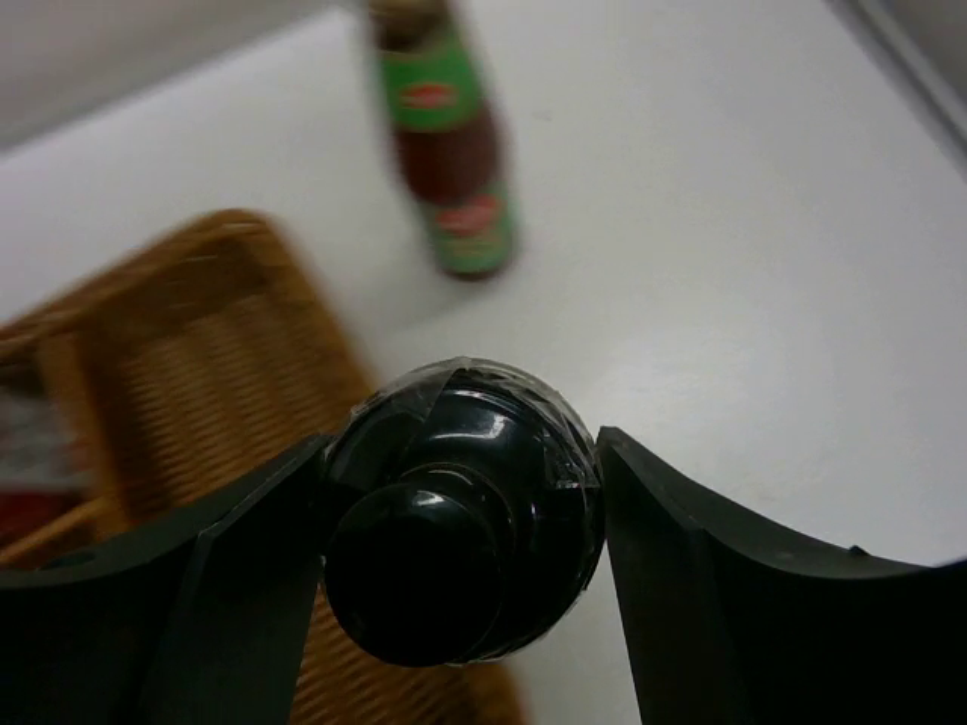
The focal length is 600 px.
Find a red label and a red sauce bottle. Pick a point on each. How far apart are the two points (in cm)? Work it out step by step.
Red label: at (475, 218), depth: about 27.1 cm
Red sauce bottle: at (438, 109), depth: about 21.1 cm
Difference across the image: about 2.7 cm
Depth difference = 27.1 - 21.1 = 6.0 cm
Total distance = sqrt(difference across the image^2 + depth difference^2) = sqrt(2.7^2 + 6.0^2) = 6.6 cm
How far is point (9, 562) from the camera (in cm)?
25.2
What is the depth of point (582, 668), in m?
0.08
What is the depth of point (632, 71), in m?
0.35
